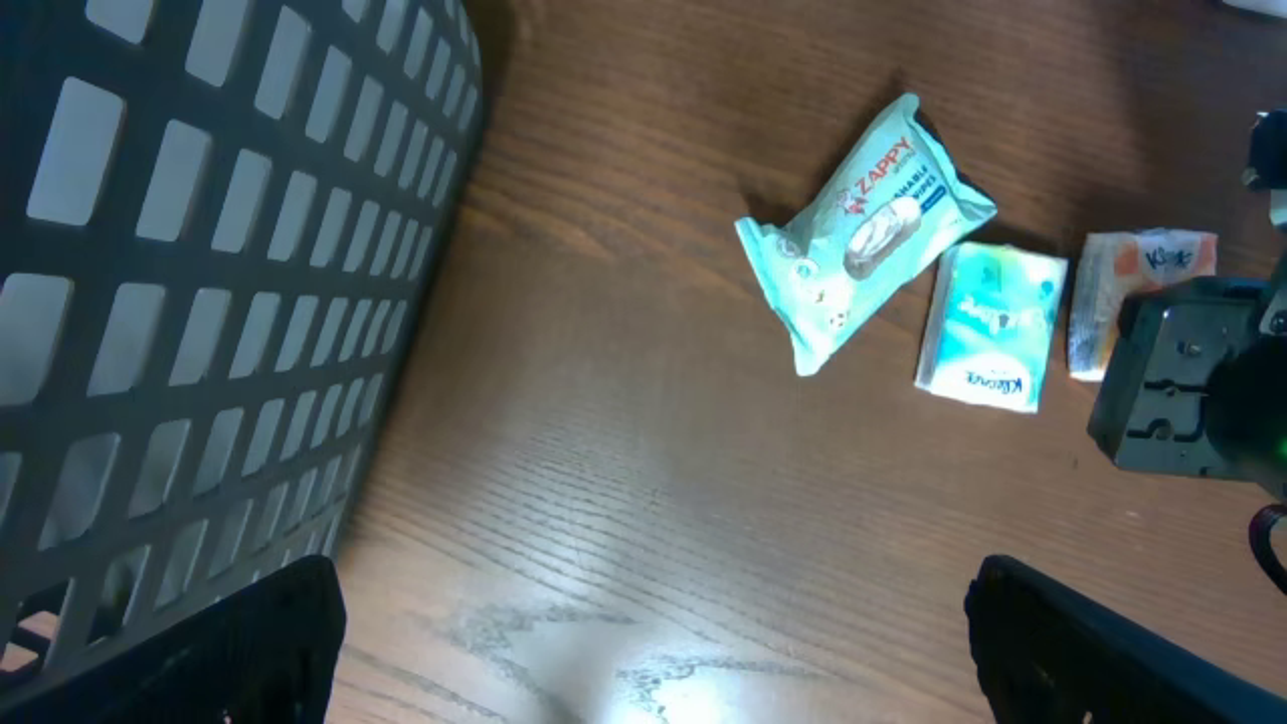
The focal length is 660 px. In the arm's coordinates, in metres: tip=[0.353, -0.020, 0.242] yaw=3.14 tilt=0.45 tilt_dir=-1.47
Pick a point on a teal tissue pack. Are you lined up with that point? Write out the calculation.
Teal tissue pack: at (998, 288)
Going straight down, the gripper lands at: (670, 424)
Gap right in the picture ≈ 0.153 m
Gap up in the picture ≈ 0.069 m
Picture right, in the arm's axes = (cos(yaw), sin(yaw)) = (cos(3.14), sin(3.14)) = (-1.000, 0.002)
Picture up, in the arm's axes = (-sin(yaw), cos(yaw)) = (-0.002, -1.000)
Move = gap right × picture right + gap up × picture up = 0.153 × (-1.000, 0.002) + 0.069 × (-0.002, -1.000) = (-0.153, -0.069) m
New position = tip + move = (0.353, -0.020) + (-0.153, -0.069) = (0.200, -0.089) m
Distance to move = √((-0.153)² + (-0.069)²) = 0.168 m
Lined up (within 0.02 m)? 0.168 ≥ 0.02, so no
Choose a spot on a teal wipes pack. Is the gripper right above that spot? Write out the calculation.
Teal wipes pack: at (895, 210)
Going straight down, the gripper lands at: (670, 424)
Gap right in the picture ≈ 0.102 m
Gap up in the picture ≈ 0.103 m
Picture right, in the arm's axes = (cos(yaw), sin(yaw)) = (cos(3.14), sin(3.14)) = (-1.000, 0.002)
Picture up, in the arm's axes = (-sin(yaw), cos(yaw)) = (-0.002, -1.000)
Move = gap right × picture right + gap up × picture up = 0.102 × (-1.000, 0.002) + 0.103 × (-0.002, -1.000) = (-0.102, -0.103) m
New position = tip + move = (0.353, -0.020) + (-0.102, -0.103) = (0.251, -0.123) m
Distance to move = √((-0.102)² + (-0.103)²) = 0.145 m
Lined up (within 0.02 m)? 0.145 ≥ 0.02, so no
